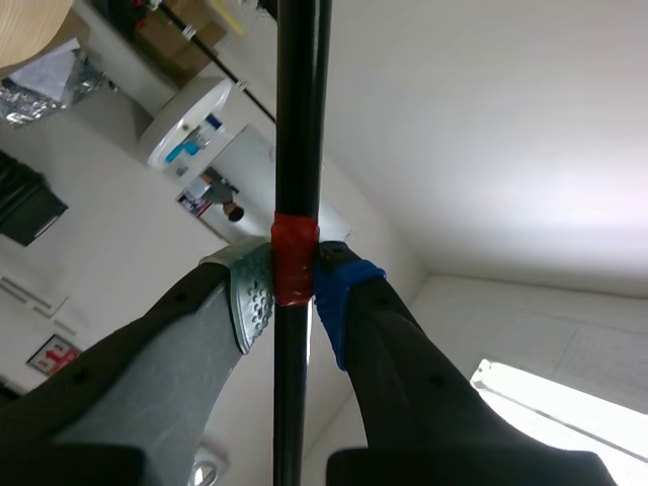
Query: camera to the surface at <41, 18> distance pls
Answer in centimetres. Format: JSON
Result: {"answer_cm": 32.7}
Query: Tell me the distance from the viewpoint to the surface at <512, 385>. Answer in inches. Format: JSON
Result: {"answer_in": 74.4}
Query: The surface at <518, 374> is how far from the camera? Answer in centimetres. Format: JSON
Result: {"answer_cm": 191.2}
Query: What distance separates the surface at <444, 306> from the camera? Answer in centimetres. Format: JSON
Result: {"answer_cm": 265.4}
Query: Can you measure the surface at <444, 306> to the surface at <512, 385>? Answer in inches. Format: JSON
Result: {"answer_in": 32.0}
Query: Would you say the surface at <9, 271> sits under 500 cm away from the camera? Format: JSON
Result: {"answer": true}
